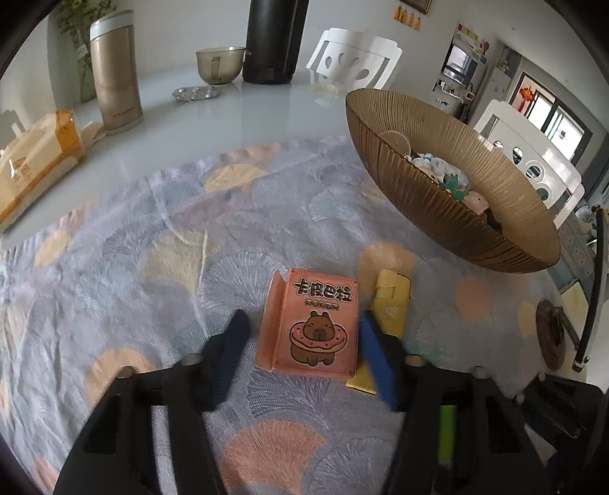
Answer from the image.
The distance between the camera and the orange card box at <310, 324> comes out to 10.9 cm.
From the camera's viewpoint, the farther of the spot at pixel <213, 342> and the yellow box at <390, 305> is the yellow box at <390, 305>.
From where the picture was taken, the spot at pixel <408, 206> is about 13.9 cm away.
For the spot at pixel <325, 222> versus the spot at pixel <198, 344>, the deeper object is the spot at pixel <325, 222>.
Of the spot at pixel <353, 346> and the spot at pixel <123, 255>, the shallower in depth is the spot at pixel <353, 346>.
